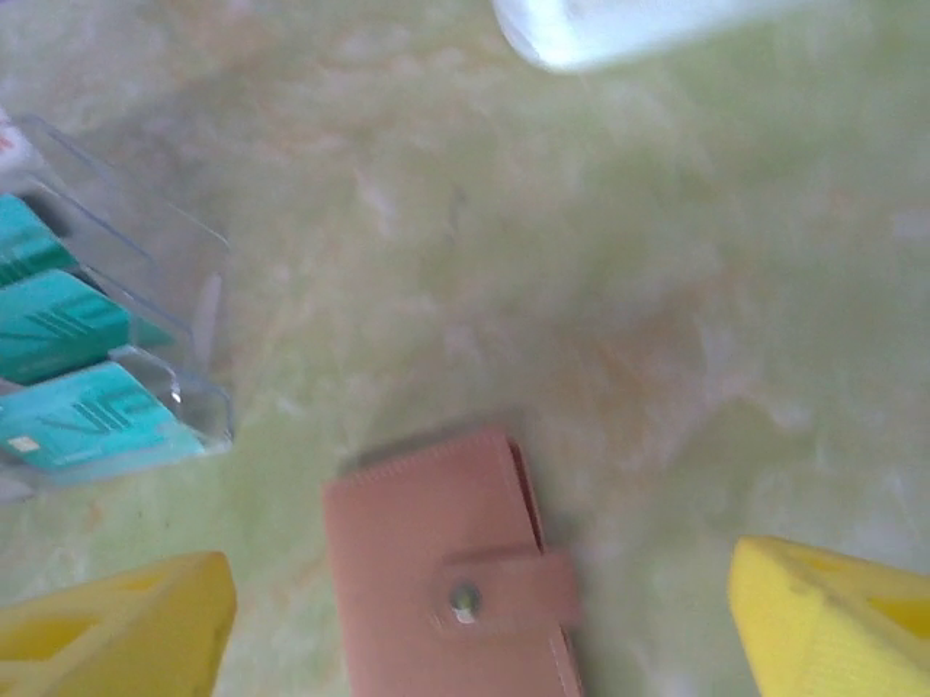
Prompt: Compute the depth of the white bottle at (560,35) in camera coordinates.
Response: Approximately 22.6 cm

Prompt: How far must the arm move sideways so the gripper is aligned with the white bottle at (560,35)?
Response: Right: 3.5 cm

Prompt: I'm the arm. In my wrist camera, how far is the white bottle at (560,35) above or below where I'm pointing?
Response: Up: 9.2 cm

